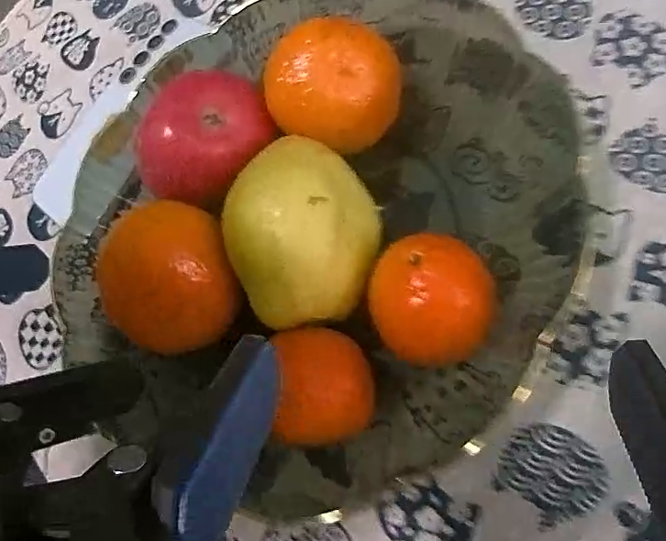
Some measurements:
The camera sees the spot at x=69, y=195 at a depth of 0.331m.
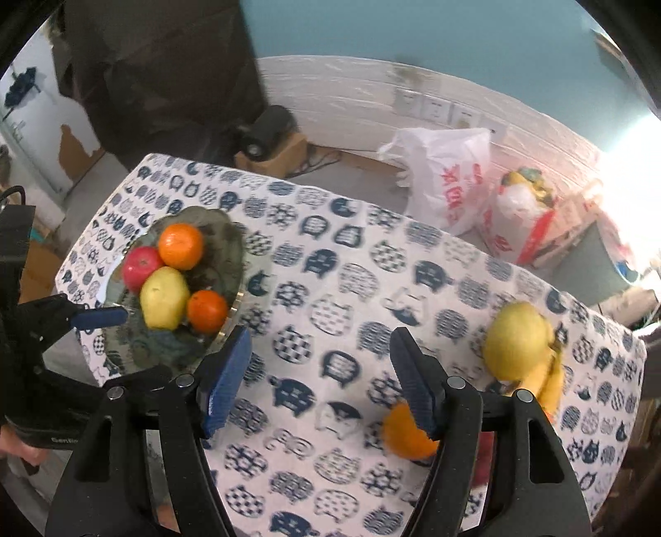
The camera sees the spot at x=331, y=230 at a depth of 0.302m.
